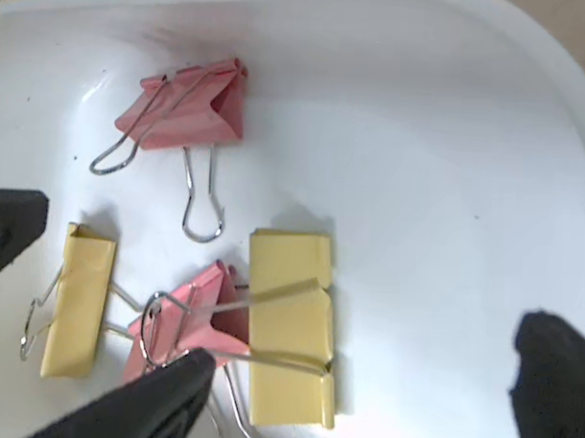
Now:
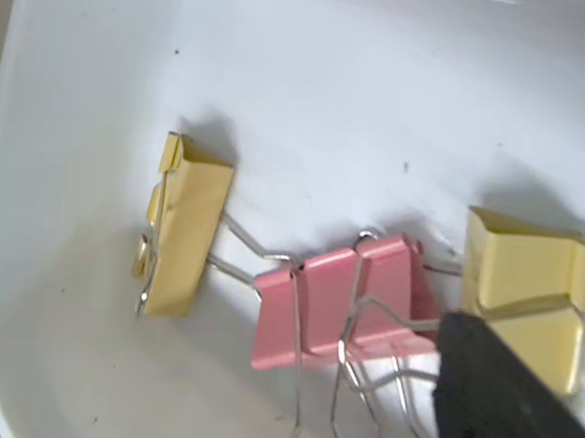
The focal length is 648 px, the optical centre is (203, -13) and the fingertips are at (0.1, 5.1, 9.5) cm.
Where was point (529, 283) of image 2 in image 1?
[285, 273]
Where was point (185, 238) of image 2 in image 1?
[78, 305]
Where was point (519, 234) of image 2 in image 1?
[274, 236]
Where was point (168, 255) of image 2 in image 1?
[63, 320]
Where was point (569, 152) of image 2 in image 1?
[318, 177]
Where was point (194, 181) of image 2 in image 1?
[80, 252]
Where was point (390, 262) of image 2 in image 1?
[211, 285]
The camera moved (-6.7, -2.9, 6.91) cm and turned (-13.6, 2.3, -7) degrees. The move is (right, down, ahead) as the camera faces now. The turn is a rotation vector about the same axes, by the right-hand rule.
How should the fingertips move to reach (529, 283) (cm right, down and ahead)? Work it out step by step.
Same point in image 1: (285, 273)
Lens distortion: small
Without the rotation = (285, 273) rotated by (13.6, -2.3, 7) degrees = (230, 109)
Disparity in x = 230 - 529 = -299 px
Pixels from centre = 230 - 203 = 27 px
Depth = (focal length * move right - pixels from centre * move ahead) / disparity = (648 * (-6.7) - 27 * 6.91) / (-299) = (-4341.6 - 186.57) / (-299) = -4528.17 / (-299) = 15.1 cm
Right of the camera ~ 7.6 cm
Down from the camera ~ 6.5 cm
Offset = (right, down, depth) - fingertips = (7.6, 6.5, 15.1) - (0.1, 5.1, 9.5) = (7.5, 1.4, 5.6) cm
Between the fingers? no
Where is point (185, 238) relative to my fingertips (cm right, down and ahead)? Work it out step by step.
Same point in image 1: (78, 305)
Lens distortion: small
Without the rotation = (78, 305) rotated by (13.6, -2.3, 7) degrees = (35, 116)
Disparity in x = 35 - 185 = -150 px
Pixels from centre = 35 - 203 = -168 px
Depth = (focal length * move right - pixels from centre * move ahead) / disparity = (648 * (-6.7) - (-168) * 6.91) / (-150) = (-4341.6 - (-1160.88)) / (-150) = -3180.72 / (-150) = 21.2 cm
Right of the camera ~ -0.6 cm
Down from the camera ~ 7.7 cm
Offset = (right, down, depth) - fingertips = (-0.6, 7.7, 21.2) - (0.1, 5.1, 9.5) = (-0.7, 2.6, 11.7) cm
Between the fingers? no
